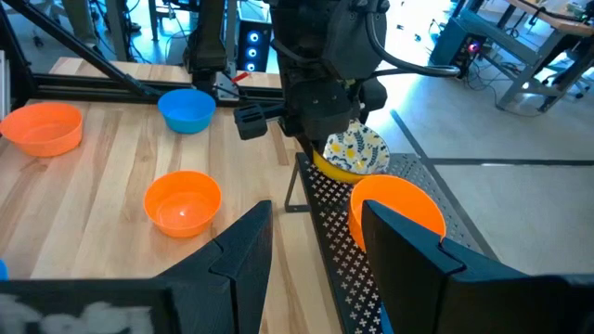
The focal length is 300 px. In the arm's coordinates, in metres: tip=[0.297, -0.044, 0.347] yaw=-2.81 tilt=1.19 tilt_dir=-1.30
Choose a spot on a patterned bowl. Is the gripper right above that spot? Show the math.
Patterned bowl: at (355, 149)
Going straight down, the gripper lands: below the picture
Offset right in the picture ≈ 0.111 m
Offset up in the picture ≈ 0.293 m
Picture right, in the arm's axes = (cos(yaw), sin(yaw)) = (cos(-2.81), sin(-2.81)) = (-0.946, -0.326)
Picture up, in the arm's axes = (-sin(yaw), cos(yaw)) = (0.326, -0.946)
Move = offset right · picture right + offset up · picture up = 0.111 · (-0.946, -0.326) + 0.293 · (0.326, -0.946) = (-0.009, -0.313) m
Target = tip + move = (0.297, -0.044) + (-0.009, -0.313) = (0.288, -0.357) m
Length of the move = √((-0.009)² + (-0.313)²) = 0.313 m
Lined up (within 0.02 m)? 0.313 ≥ 0.02, so no
